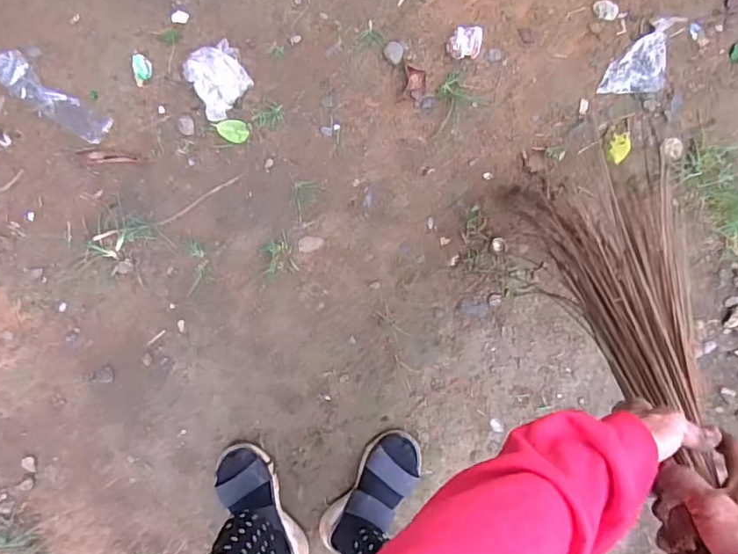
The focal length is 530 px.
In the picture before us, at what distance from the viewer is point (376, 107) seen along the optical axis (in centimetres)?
91.8

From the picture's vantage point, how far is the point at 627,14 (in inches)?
35.28

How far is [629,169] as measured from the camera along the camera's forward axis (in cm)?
91.0

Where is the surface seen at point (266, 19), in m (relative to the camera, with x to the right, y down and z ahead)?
(-0.178, -0.447, 0.926)

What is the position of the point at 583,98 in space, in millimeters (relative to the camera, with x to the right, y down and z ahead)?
(370, -306, 911)

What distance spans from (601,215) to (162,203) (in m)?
0.764

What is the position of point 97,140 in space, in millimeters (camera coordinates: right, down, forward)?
(-469, -237, 926)

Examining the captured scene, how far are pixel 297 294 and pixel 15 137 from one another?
1.837 feet

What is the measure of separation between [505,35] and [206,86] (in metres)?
0.516

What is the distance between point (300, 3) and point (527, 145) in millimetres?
462

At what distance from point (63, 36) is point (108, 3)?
0.097 m

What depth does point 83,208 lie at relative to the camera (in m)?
0.936

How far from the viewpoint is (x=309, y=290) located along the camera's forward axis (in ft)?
3.056

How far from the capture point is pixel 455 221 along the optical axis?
920 millimetres

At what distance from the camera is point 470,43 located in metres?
0.885

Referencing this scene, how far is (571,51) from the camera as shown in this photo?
90.4 centimetres

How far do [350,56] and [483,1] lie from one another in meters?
0.244

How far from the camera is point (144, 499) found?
936 millimetres
